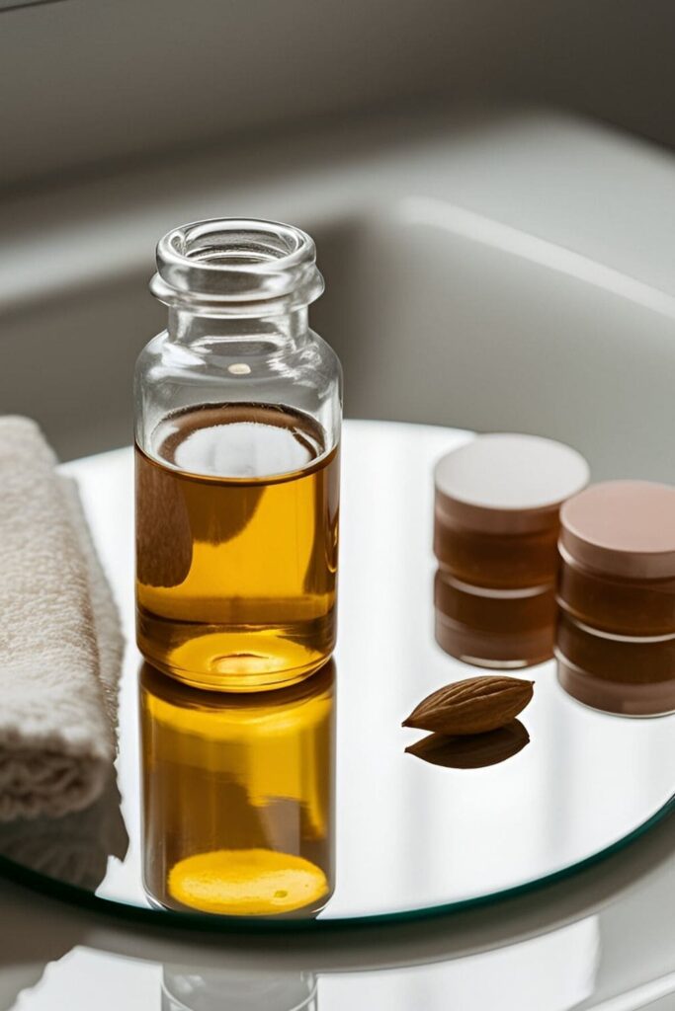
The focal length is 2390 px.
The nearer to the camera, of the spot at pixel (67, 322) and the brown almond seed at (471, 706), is the brown almond seed at (471, 706).
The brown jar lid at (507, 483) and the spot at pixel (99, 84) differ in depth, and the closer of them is the brown jar lid at (507, 483).
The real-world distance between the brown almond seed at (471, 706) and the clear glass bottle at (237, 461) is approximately 6 cm.
